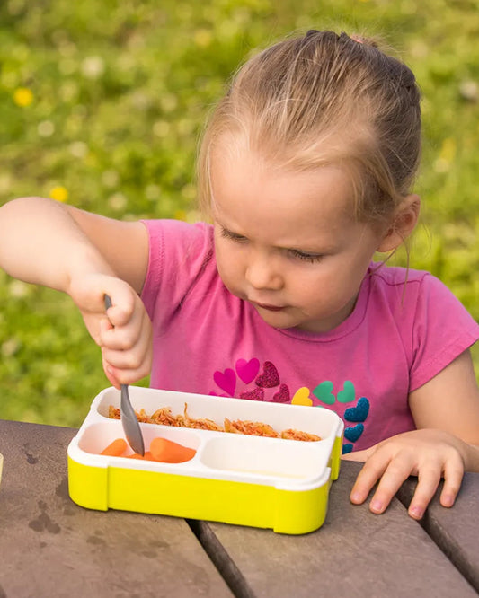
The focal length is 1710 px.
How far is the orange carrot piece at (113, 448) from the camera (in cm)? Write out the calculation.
Opposite edges: (102, 451), (126, 451)
Physical size: about 2.1 cm
Size in the image = 126 - 102 = 24 px
Depth = focal length * physical size / size in the image = 1710 * 2.1 / 24 = 149.6 cm
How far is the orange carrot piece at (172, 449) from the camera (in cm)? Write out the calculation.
Opposite edges: (149, 445), (194, 456)
Physical size: about 4.0 cm
Size in the image = sqrt((194 - 149)^2 + (456 - 445)^2) = 46 px
Depth = focal length * physical size / size in the image = 1710 * 4.0 / 46 = 148.7 cm
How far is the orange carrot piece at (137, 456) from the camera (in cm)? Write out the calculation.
Opposite edges: (125, 456), (154, 459)
Physical size: about 2.5 cm
Size in the image = sqrt((154 - 125)^2 + (459 - 456)^2) = 29 px
Depth = focal length * physical size / size in the image = 1710 * 2.5 / 29 = 147.4 cm
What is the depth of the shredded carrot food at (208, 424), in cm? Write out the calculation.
Opposite edges: (107, 411), (317, 435)
Physical size: about 18.9 cm
Size in the image = sqrt((317 - 107)^2 + (435 - 411)^2) = 211 px
Depth = focal length * physical size / size in the image = 1710 * 18.9 / 211 = 153.2 cm
